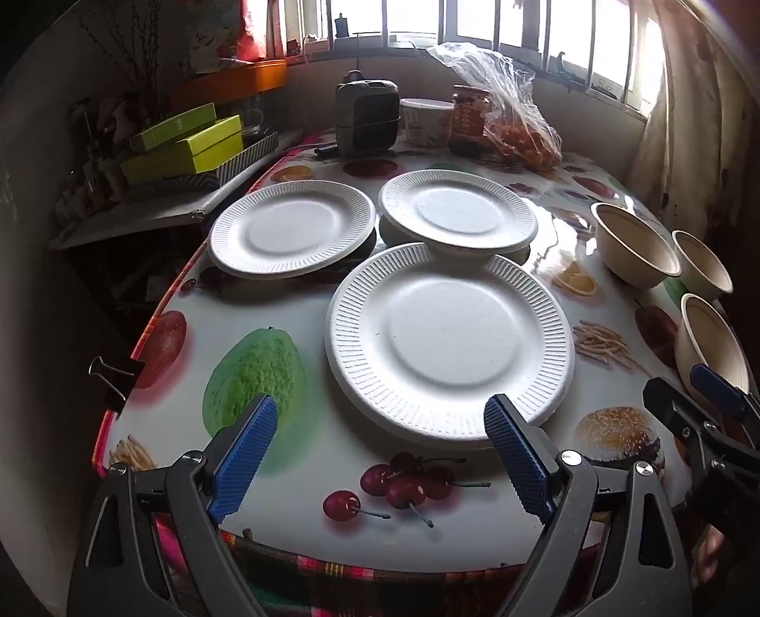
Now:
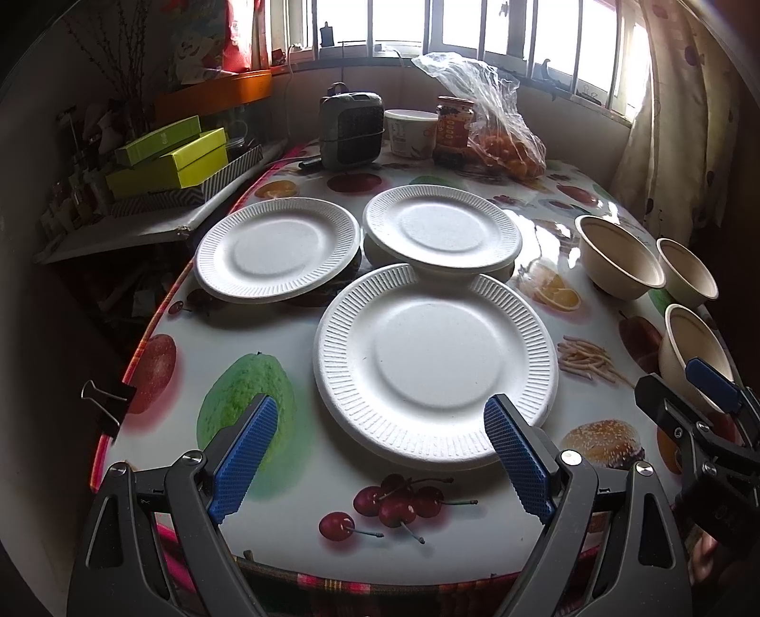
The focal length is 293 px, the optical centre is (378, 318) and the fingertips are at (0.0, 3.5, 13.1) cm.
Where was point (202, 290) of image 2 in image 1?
[215, 267]
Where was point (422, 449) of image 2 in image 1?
[434, 426]
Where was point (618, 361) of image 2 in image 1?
[634, 348]
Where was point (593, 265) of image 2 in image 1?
[609, 252]
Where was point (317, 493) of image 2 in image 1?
[323, 469]
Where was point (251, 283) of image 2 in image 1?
[265, 260]
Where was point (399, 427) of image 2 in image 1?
[411, 403]
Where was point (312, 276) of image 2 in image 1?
[327, 254]
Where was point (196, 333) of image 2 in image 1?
[208, 309]
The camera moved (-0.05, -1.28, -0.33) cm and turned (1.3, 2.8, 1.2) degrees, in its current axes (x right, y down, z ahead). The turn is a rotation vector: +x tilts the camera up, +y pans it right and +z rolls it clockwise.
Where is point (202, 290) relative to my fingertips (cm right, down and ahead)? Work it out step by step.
In image 1: (215, 267)
Lens distortion: too large to triangulate
Depth by eye ≈ 25.1 cm
Right of the camera ≈ -17.4 cm
Down from the camera ≈ -2.8 cm
From the fingertips = (right, down, depth) - fingertips = (-17.4, -2.8, 25.1) - (0.0, 3.5, 13.1) = (-17.4, -6.3, 12.0) cm
Would closing now pinch that exact spot? no
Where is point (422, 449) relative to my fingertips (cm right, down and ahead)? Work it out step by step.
In image 1: (434, 426)
Lens distortion: too large to triangulate
Depth by eye ≈ 15.0 cm
Right of the camera ≈ 2.4 cm
Down from the camera ≈ 7.3 cm
From the fingertips = (right, down, depth) - fingertips = (2.4, 7.3, 15.0) - (0.0, 3.5, 13.1) = (2.4, 3.8, 1.9) cm
Would closing now pinch that exact spot? no
